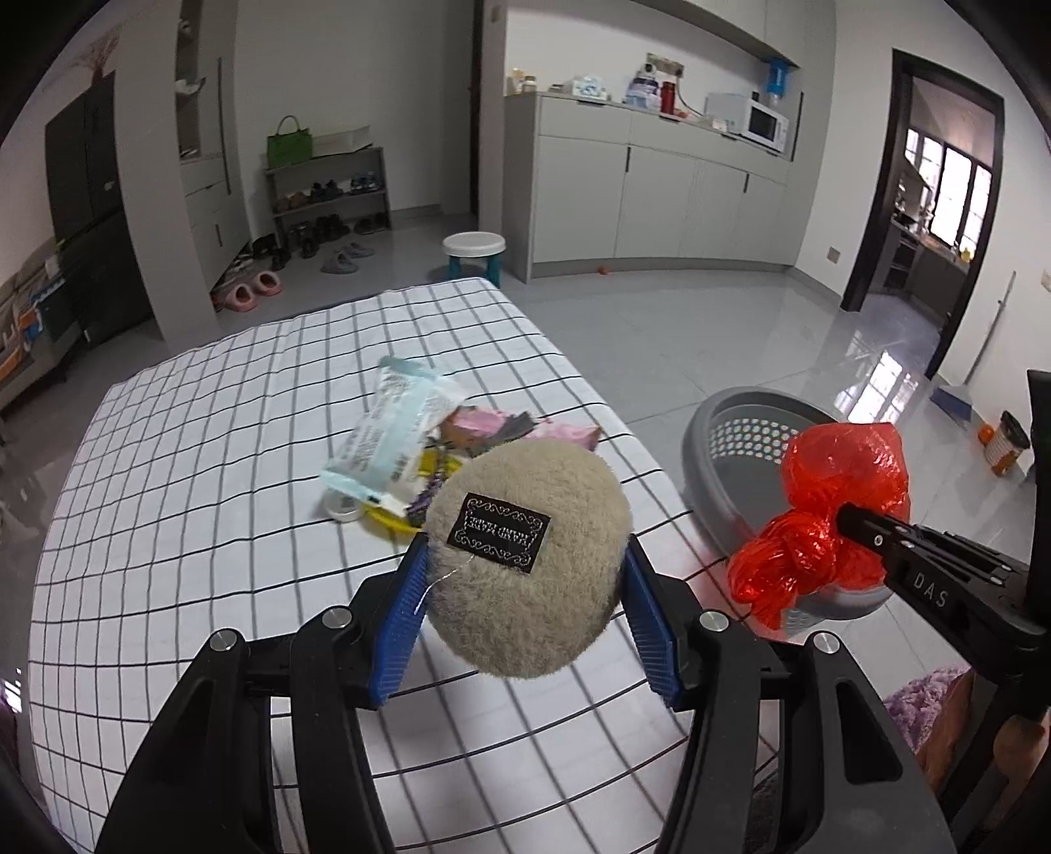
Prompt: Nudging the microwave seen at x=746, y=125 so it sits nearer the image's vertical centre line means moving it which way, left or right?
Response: left

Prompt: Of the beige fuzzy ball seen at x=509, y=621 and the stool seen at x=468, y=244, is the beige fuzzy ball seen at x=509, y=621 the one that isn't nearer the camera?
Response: no

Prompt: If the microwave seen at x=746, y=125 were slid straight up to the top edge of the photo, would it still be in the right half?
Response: yes

